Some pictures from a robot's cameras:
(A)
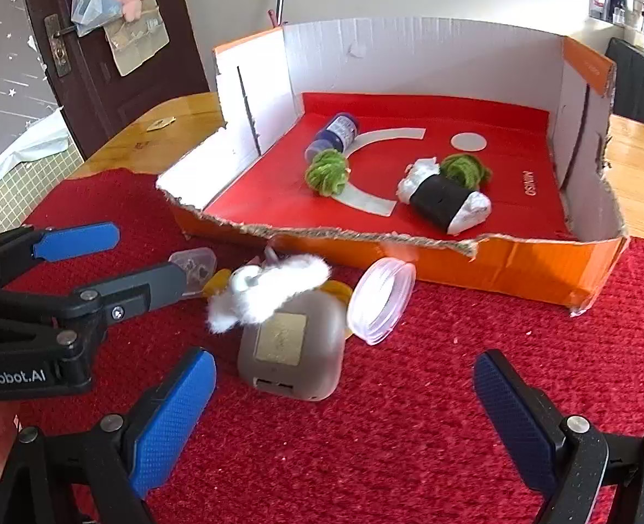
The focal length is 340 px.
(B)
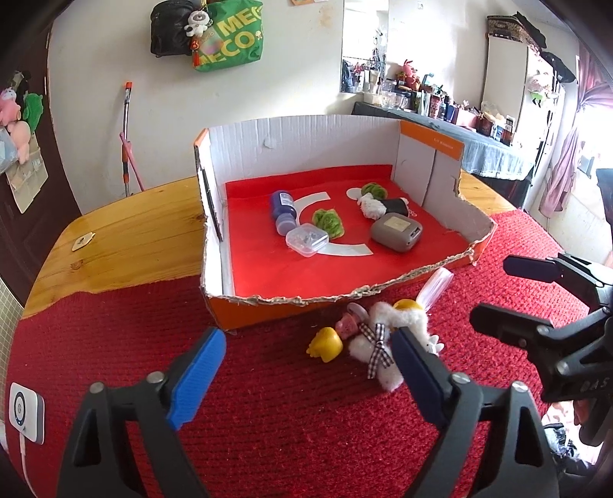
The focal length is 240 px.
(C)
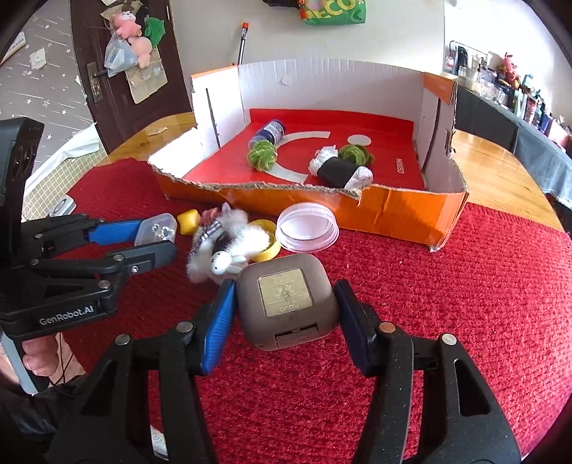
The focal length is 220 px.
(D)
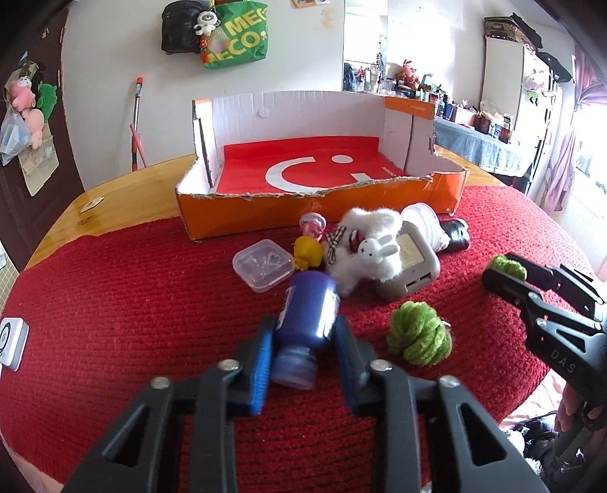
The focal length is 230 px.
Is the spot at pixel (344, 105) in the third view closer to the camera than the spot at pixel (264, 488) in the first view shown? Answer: No
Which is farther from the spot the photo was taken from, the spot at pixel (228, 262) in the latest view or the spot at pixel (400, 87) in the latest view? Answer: The spot at pixel (400, 87) in the latest view
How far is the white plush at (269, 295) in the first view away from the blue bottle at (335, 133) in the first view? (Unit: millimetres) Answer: 177 mm
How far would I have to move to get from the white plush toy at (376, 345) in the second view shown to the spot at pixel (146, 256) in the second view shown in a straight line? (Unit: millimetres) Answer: 264 mm
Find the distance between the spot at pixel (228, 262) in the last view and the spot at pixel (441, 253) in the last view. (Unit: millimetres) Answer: 174 mm
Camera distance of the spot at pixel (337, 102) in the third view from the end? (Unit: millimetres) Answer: 1098 mm
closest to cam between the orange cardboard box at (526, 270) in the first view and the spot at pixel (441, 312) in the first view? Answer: The orange cardboard box at (526, 270) in the first view
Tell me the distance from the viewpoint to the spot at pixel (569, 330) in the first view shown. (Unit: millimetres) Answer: 142 mm
